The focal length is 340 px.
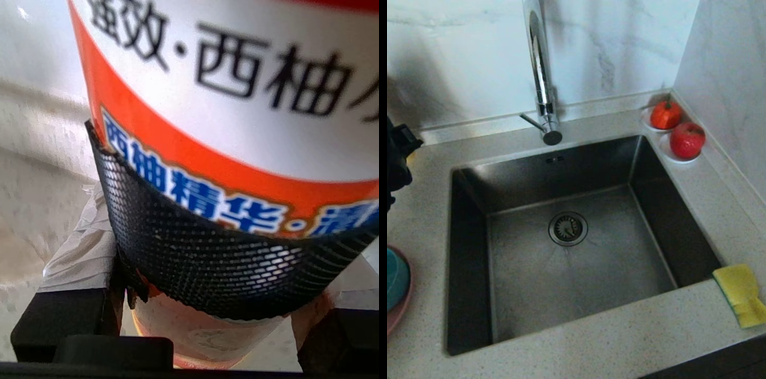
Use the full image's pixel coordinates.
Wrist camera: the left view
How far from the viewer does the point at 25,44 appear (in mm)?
154

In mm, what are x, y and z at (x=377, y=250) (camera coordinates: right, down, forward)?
(88, 29, 164)

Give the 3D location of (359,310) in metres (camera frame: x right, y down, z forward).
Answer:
(0.041, 0.029, 0.084)

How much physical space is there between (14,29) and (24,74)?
0.023 meters

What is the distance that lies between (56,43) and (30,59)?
2.0cm

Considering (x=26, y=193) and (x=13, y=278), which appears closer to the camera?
(x=13, y=278)

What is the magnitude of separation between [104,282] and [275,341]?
0.101 metres

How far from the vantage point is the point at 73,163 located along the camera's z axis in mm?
187

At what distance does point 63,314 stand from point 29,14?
129 mm

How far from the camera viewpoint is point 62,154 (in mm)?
183

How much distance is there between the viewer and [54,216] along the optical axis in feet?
0.580

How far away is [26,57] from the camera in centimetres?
15.9

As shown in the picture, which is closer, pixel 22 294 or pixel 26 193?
pixel 22 294

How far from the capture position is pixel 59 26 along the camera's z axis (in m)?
0.142

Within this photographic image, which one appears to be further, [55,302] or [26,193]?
[26,193]

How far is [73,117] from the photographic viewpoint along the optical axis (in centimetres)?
16.6

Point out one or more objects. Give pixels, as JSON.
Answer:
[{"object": "detergent bottle", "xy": [280, 105]}]

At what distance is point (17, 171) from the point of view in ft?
0.629
